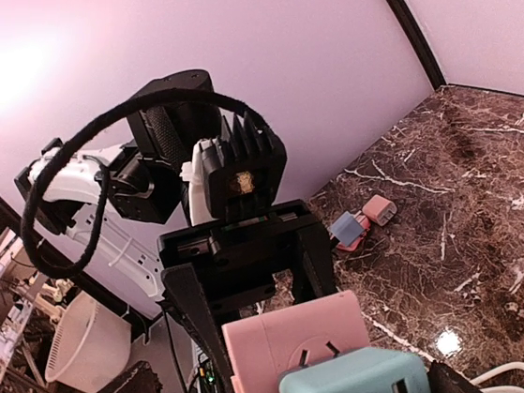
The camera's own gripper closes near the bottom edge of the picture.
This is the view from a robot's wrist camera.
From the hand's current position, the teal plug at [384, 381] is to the right.
